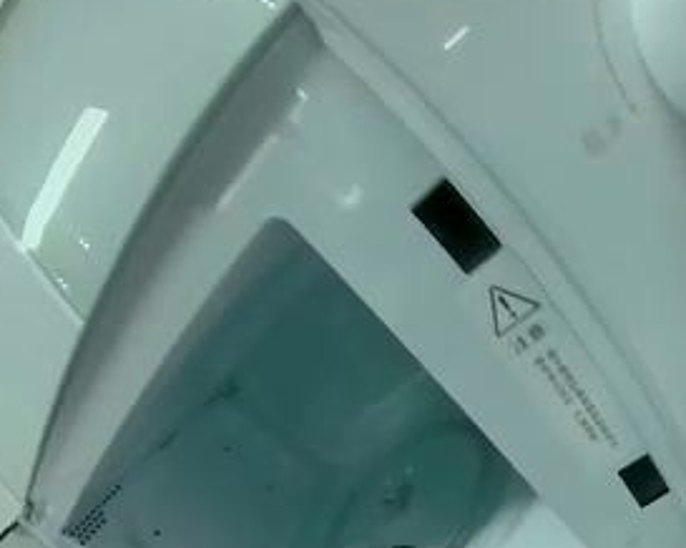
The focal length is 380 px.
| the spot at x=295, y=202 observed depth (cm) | 9.8 |
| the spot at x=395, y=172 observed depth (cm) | 8.7 |
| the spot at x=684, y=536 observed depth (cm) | 7.5 |
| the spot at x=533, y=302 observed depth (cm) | 8.1 |
